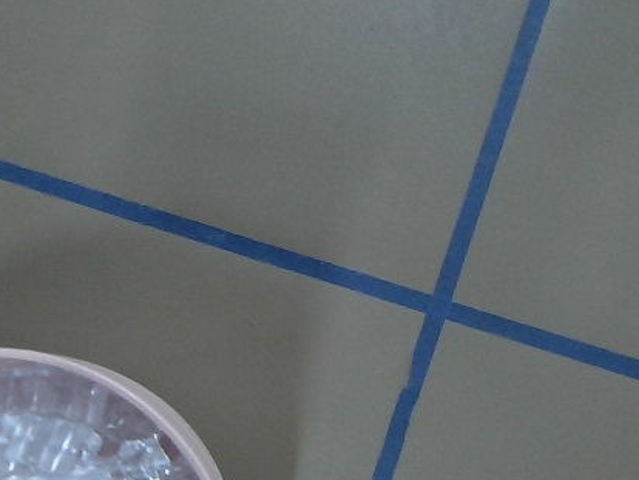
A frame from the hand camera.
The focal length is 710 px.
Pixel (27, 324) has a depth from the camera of 38 centimetres.
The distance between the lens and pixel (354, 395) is 37 centimetres.
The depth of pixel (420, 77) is 37 centimetres.
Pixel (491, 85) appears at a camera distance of 36 centimetres.
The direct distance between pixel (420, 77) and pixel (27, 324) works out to 24 centimetres.
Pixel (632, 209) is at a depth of 36 centimetres.
